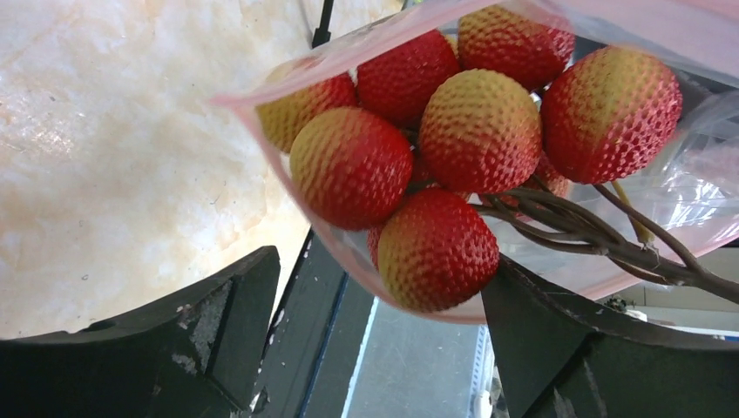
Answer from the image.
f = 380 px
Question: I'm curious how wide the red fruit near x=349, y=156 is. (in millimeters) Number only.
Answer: 35

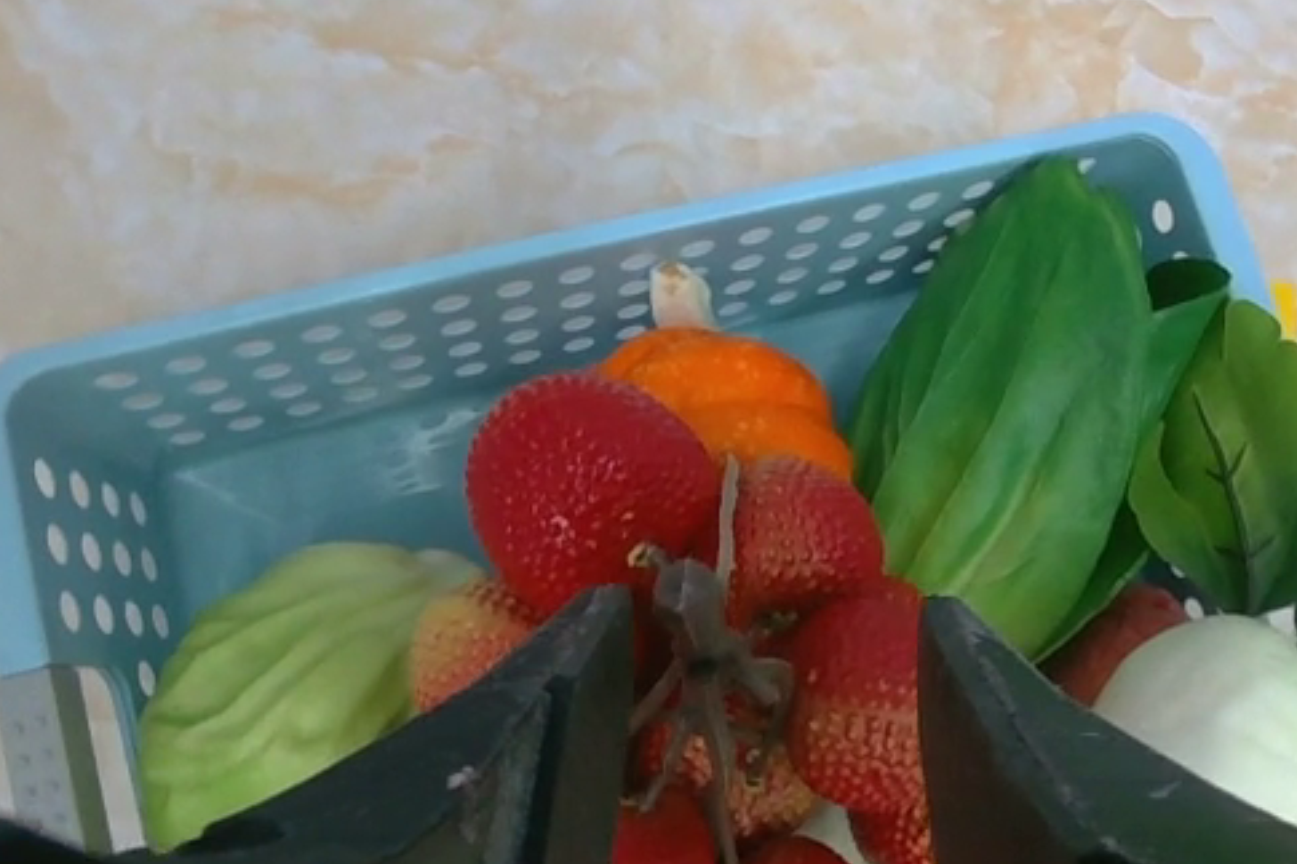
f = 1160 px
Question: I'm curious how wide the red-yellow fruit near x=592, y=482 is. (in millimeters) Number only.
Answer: 36

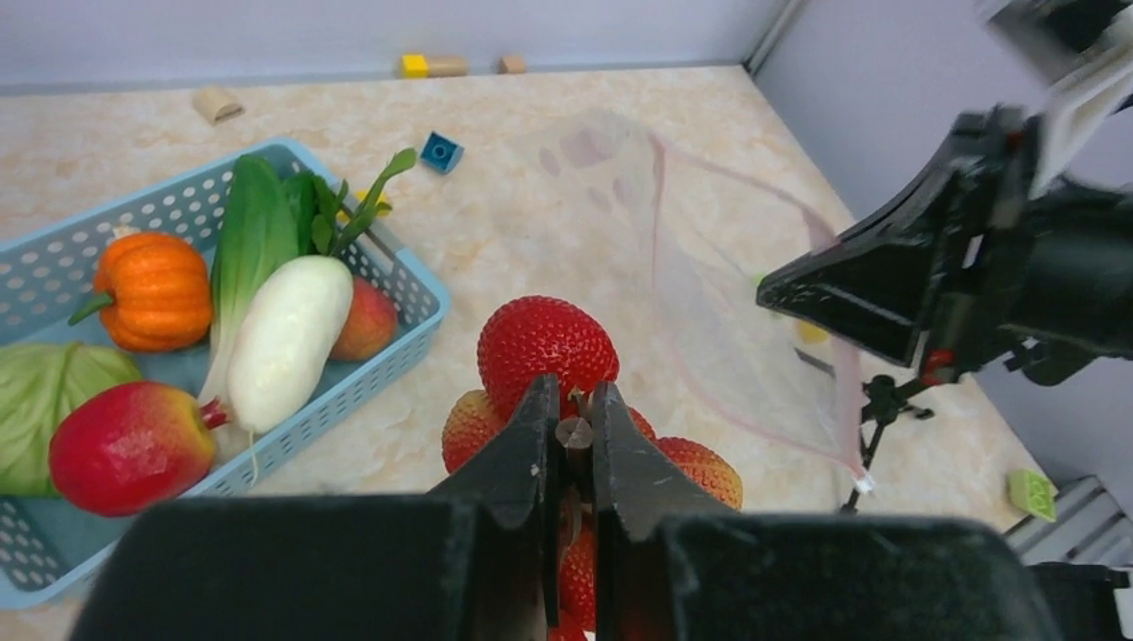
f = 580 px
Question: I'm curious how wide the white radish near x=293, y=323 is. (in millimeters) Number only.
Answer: 55

